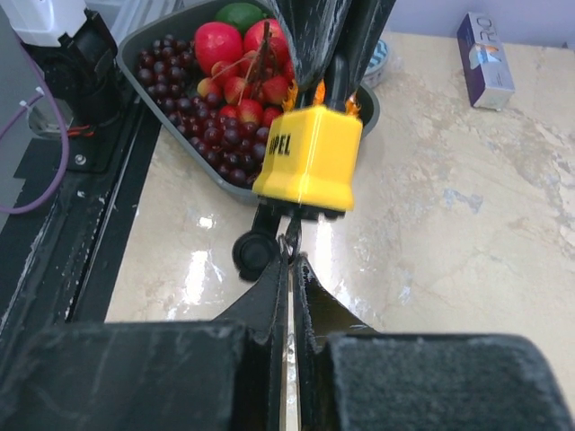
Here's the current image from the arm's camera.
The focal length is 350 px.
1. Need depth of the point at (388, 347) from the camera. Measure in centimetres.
That's 3.3 centimetres.
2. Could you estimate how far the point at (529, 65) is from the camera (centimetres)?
62.1 centimetres from the camera.
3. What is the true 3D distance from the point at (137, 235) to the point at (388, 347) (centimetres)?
About 45.7 centimetres apart.
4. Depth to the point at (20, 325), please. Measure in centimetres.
38.2 centimetres from the camera.
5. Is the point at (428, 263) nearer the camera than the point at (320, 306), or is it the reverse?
The point at (320, 306) is nearer.
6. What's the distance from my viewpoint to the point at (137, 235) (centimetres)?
Its depth is about 44.1 centimetres.
